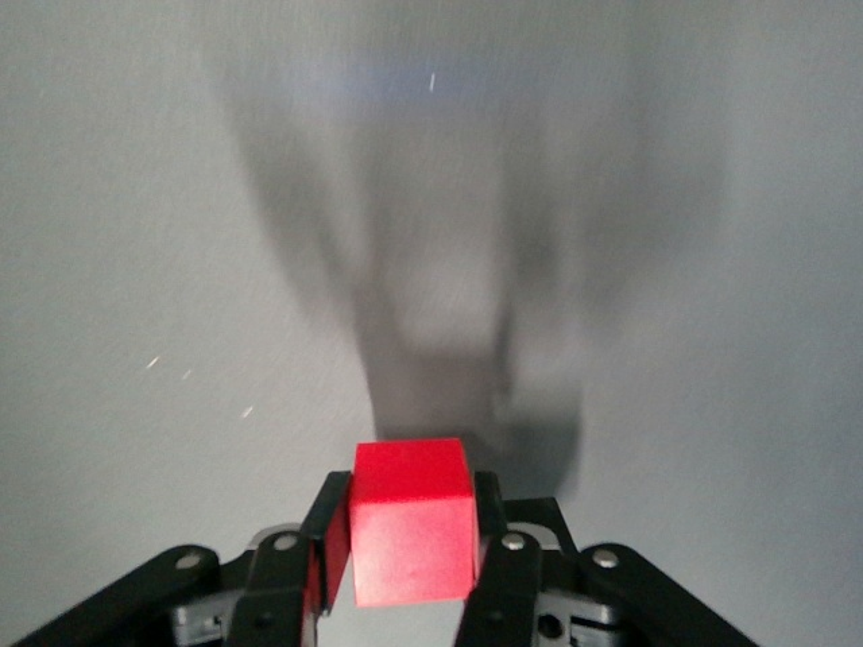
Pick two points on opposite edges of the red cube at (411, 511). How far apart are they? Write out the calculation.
True size ≈ 4.5 cm
Edge pixels: (406, 441), (419, 603)
Size in the image = √((419 - 406)² + (603 - 441)²) = 163 px
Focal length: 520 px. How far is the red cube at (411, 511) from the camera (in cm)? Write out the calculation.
Depth = focal length · true size / size in the image = 520 · 4.5 / 163 = 14.4 cm
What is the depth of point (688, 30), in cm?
13.8
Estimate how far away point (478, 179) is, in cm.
15.5
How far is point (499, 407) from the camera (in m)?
0.186
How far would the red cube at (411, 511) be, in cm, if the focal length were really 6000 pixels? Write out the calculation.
Depth = focal length · true size / size in the image = 6000 · 4.5 / 163 = 165.6 cm
